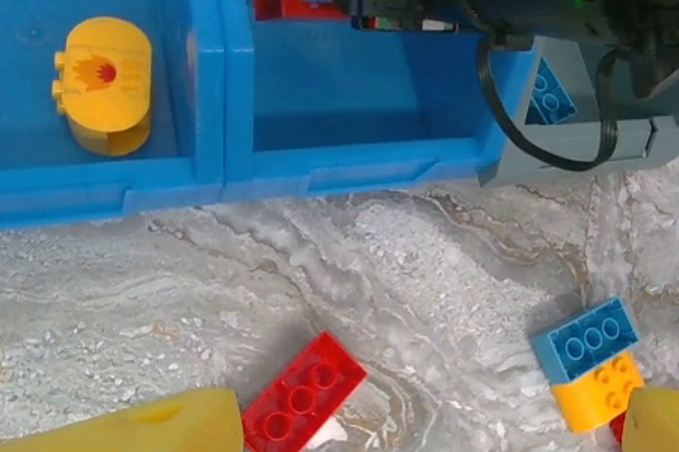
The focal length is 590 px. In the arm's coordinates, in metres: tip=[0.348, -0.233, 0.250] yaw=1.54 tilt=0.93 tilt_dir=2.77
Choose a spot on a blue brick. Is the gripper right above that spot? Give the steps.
Blue brick: at (572, 348)
Where the gripper would land: (240, 443)
Error right in the picture ≈ 0.188 m
Error up in the picture ≈ 0.056 m
Picture right, in the arm's axes = (cos(yaw), sin(yaw)) = (cos(1.54), sin(1.54)) = (0.031, 1.000)
Picture up, in the arm's axes = (-sin(yaw), cos(yaw)) = (-1.000, 0.031)
Move = error right * picture right + error up * picture up = 0.188 * (0.031, 1.000) + 0.056 * (-1.000, 0.031) = (-0.050, 0.190) m
New position = tip + move = (0.348, -0.233) + (-0.050, 0.190) = (0.298, -0.043) m
Distance to move = sqrt((-0.050)^2 + 0.190^2) = 0.196 m
Lined up (within 0.02 m)? 0.196 >= 0.02, so no
